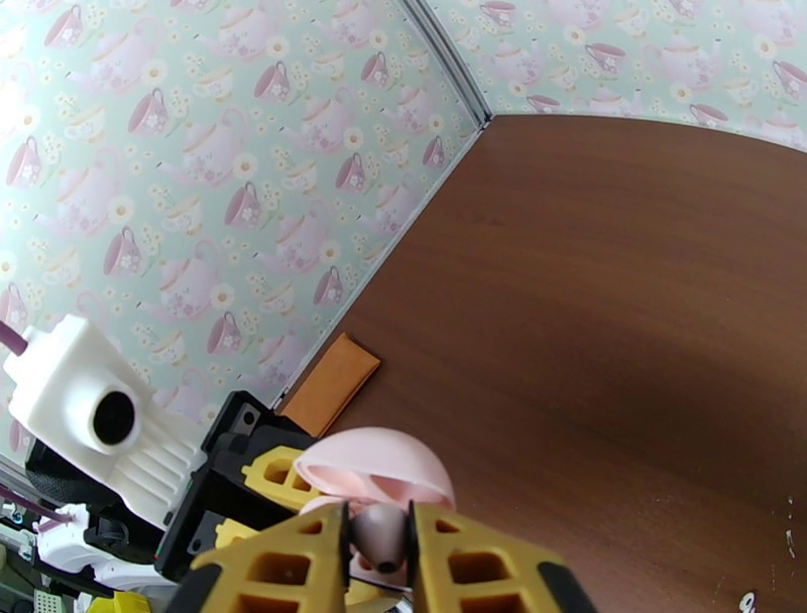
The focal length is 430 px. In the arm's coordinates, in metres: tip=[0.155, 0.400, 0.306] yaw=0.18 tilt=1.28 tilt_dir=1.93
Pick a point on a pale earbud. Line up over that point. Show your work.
Pale earbud: pixel (379, 535)
Going straight down, the gripper lands at: (396, 520)
Gap right in the image ≈ 0.001 m
Gap up in the image ≈ -0.005 m
Image right, in the arm's axes = (cos(yaw), sin(yaw)) = (cos(0.18), sin(0.18)) = (0.984, 0.179)
Image up, in the arm's axes = (-sin(yaw), cos(yaw)) = (-0.179, 0.984)
Move = gap right * image right + gap up * image up = 0.001 * (0.984, 0.179) + (-0.005) * (-0.179, 0.984) = (0.002, -0.005) m
Goal = tip + move = (0.155, 0.400) + (0.002, -0.005) = (0.157, 0.395) m
Length of the move = sqrt(0.002^2 + (-0.005)^2) = 0.005 m
Already lined up (within 0.02 m)? 0.005 < 0.02, so yes
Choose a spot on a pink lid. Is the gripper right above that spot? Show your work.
Pink lid: pixel (373, 467)
Going straight down, the gripper lands at: (396, 520)
Gap right in the image ≈ -0.002 m
Gap up in the image ≈ 0.012 m
Image right, in the arm's axes = (cos(yaw), sin(yaw)) = (cos(0.18), sin(0.18)) = (0.984, 0.179)
Image up, in the arm's axes = (-sin(yaw), cos(yaw)) = (-0.179, 0.984)
Move = gap right * image right + gap up * image up = -0.002 * (0.984, 0.179) + 0.012 * (-0.179, 0.984) = (-0.004, 0.011) m
Goal = tip + move = (0.155, 0.400) + (-0.004, 0.011) = (0.151, 0.411) m
Length of the move = sqrt((-0.004)^2 + 0.011^2) = 0.012 m
Lined up (within 0.02 m)? 0.012 < 0.02, so yes
